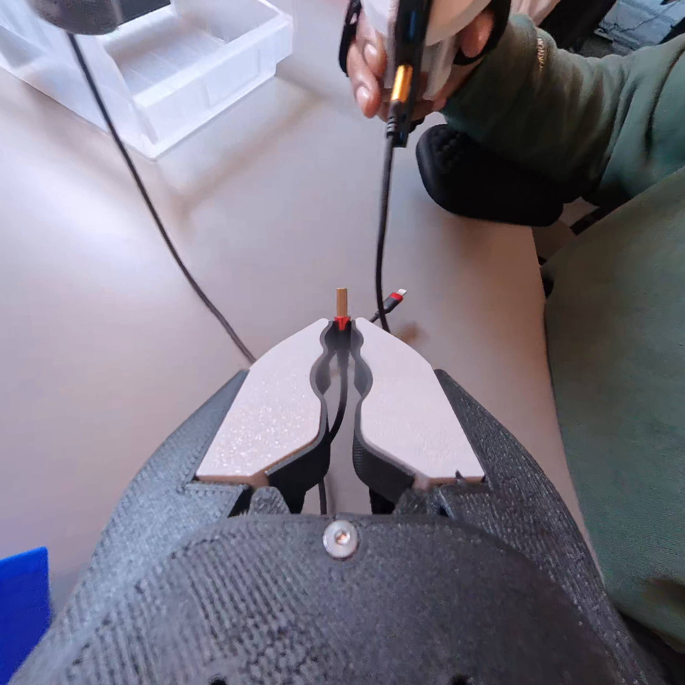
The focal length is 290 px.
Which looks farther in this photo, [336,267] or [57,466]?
[336,267]

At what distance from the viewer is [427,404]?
0.270ft

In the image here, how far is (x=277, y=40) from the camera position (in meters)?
0.275

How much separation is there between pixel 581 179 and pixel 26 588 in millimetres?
545

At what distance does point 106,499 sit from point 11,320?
0.422 feet

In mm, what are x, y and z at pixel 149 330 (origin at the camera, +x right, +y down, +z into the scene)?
(-133, -8, 197)

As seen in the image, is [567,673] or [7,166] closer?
[567,673]

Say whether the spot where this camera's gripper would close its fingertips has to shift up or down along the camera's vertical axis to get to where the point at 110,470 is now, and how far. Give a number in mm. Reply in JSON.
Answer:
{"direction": "down", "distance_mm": 83}

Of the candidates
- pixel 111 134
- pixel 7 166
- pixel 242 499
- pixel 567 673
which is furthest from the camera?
pixel 111 134

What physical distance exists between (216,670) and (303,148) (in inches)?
13.94

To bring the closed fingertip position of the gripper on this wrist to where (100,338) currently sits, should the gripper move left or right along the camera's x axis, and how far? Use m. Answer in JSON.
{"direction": "left", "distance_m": 0.159}

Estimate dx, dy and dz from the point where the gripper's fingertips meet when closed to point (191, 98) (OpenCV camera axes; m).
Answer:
(-0.120, -0.185, 0.085)

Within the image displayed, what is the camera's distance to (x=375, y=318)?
24.0 cm

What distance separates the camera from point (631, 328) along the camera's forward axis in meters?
0.225

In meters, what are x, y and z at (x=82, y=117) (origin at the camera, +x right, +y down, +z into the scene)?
(-0.223, -0.192, 0.246)

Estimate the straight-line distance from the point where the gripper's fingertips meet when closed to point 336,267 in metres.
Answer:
0.122

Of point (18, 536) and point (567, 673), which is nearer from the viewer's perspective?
point (567, 673)

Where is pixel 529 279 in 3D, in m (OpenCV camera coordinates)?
(0.197, -0.066, 0.302)

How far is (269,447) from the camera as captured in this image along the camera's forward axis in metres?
0.070

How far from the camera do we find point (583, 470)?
231 millimetres

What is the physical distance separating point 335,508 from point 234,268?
19.0 cm

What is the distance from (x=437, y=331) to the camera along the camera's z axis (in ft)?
0.829

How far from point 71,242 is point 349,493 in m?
0.263

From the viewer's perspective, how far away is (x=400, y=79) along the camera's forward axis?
13.4cm

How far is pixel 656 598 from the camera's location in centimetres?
18.5

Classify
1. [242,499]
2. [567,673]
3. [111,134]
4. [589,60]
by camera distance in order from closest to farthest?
[567,673]
[242,499]
[111,134]
[589,60]
